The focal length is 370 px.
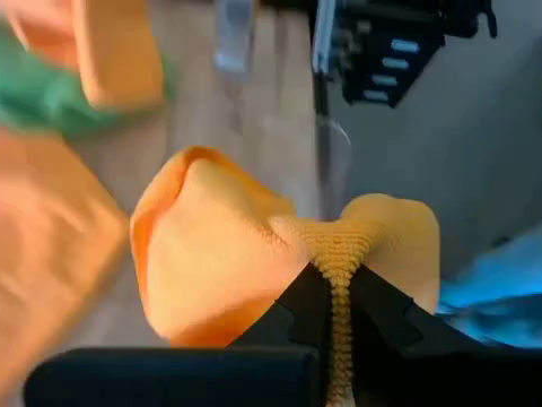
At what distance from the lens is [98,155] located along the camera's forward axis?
423 millimetres

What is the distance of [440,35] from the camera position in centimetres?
57.3

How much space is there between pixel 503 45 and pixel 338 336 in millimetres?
2412

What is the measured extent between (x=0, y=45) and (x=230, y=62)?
0.794 feet

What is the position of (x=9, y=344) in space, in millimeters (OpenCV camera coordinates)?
(-234, 127, 345)

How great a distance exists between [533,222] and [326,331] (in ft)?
6.115

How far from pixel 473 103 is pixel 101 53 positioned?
5.977 ft

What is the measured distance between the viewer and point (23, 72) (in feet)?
1.317

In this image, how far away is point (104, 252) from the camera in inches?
14.54

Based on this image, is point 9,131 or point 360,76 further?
point 360,76

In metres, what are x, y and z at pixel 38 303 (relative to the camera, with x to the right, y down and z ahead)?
(-0.214, 0.093, 0.353)

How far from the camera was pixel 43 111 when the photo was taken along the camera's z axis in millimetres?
420

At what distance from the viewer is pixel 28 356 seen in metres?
0.343

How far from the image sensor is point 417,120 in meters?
1.641

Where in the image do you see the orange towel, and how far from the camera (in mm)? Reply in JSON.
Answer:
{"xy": [333, 251], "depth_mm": 94}

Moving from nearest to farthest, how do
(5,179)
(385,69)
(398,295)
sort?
(398,295) → (5,179) → (385,69)

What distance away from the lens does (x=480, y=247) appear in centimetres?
144.5
